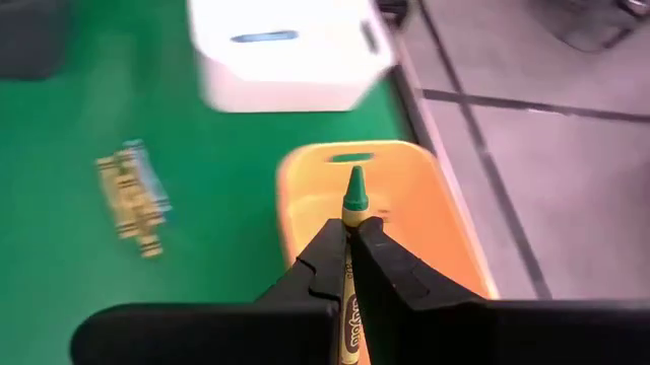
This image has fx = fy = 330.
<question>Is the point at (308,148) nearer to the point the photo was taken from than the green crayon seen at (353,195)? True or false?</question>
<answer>False.</answer>
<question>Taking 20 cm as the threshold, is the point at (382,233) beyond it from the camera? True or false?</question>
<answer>False.</answer>
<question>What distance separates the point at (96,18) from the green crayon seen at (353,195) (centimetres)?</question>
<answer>I'd say 40.1 cm.</answer>
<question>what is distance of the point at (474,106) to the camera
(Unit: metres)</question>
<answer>1.873 m, roughly.</answer>
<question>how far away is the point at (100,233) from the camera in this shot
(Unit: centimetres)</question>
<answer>The point at (100,233) sits about 26.3 cm away.</answer>
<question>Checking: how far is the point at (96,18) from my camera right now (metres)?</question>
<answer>Approximately 0.355 m.</answer>
